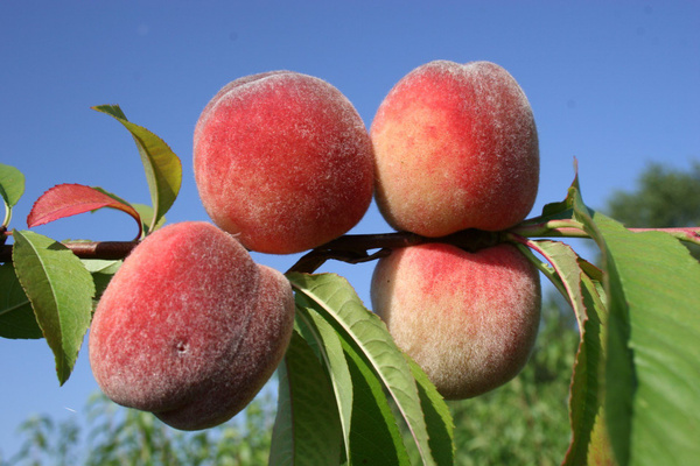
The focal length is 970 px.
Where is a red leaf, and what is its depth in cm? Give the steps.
Pixel: (74, 204)
Edge pixels: (32, 207), (133, 207)
Size in the image = 133 - 32 = 101 px
Physical size: about 3.8 cm
Distance = focal length * physical size / size in the image = 970 * 3.8 / 101 = 36.5 cm
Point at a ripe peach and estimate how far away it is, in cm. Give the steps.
Pixel: (189, 326)
Edge pixels: (119, 403), (252, 261)
Size in the image = sqrt((252 - 119)^2 + (403 - 261)^2) = 195 px
Physical size: about 6.2 cm
Distance = focal length * physical size / size in the image = 970 * 6.2 / 195 = 30.8 cm
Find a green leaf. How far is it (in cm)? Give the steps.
Pixel: (329, 361)
Edge pixels: (302, 295), (350, 461)
Size in the image = sqrt((350 - 302)^2 + (461 - 295)^2) = 173 px
Physical size: about 6.1 cm
Distance = focal length * physical size / size in the image = 970 * 6.1 / 173 = 34.2 cm
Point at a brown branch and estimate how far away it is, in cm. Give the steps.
Pixel: (385, 246)
Edge pixels: (287, 272), (499, 234)
Size in the image = sqrt((499 - 287)^2 + (272 - 234)^2) = 215 px
Physical size: about 8.4 cm
Distance = focal length * physical size / size in the image = 970 * 8.4 / 215 = 37.9 cm
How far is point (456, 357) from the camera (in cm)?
36.8
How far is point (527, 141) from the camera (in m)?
0.376
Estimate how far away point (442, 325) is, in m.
0.365
